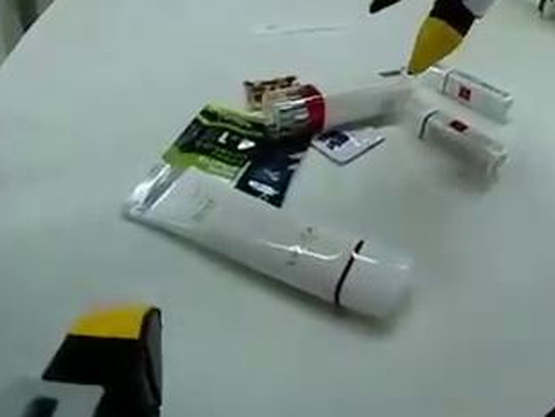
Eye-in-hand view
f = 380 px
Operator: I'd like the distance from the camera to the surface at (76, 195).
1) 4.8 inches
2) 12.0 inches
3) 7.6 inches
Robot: 2
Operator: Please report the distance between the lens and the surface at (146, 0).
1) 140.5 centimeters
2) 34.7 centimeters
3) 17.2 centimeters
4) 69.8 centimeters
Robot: 4
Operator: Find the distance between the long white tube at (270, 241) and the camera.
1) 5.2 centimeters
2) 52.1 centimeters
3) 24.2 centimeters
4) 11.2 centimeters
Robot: 3
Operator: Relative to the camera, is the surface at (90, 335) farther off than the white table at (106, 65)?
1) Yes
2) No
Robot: 2
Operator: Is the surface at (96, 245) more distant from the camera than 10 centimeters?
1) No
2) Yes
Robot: 2
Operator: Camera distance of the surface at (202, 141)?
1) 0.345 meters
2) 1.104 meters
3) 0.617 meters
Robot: 1
